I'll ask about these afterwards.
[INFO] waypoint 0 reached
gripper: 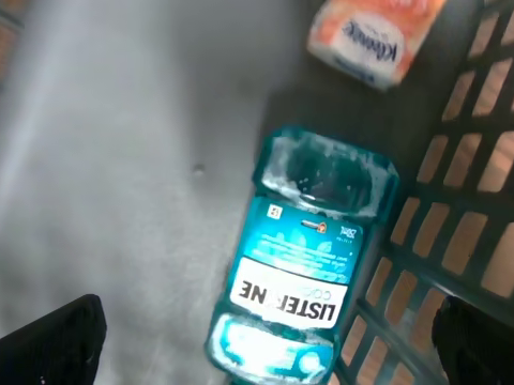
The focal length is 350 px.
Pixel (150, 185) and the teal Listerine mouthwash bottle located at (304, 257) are eleven centimetres apart.
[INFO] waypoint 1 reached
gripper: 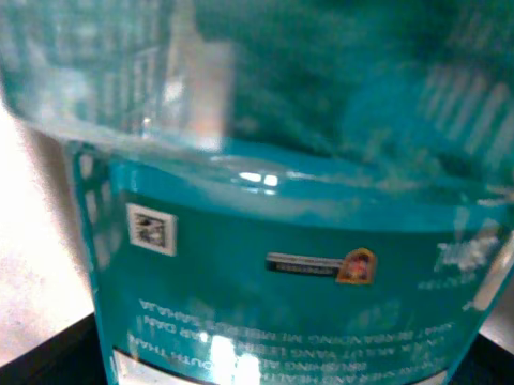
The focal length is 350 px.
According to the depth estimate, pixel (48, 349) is seven centimetres from the camera.
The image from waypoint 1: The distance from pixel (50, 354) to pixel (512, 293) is fifteen centimetres.
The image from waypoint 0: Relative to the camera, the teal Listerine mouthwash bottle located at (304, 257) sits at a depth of eighteen centimetres.
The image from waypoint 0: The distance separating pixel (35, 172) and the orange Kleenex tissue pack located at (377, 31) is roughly twenty-two centimetres.
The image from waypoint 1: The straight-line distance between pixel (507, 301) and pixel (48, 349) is fifteen centimetres.
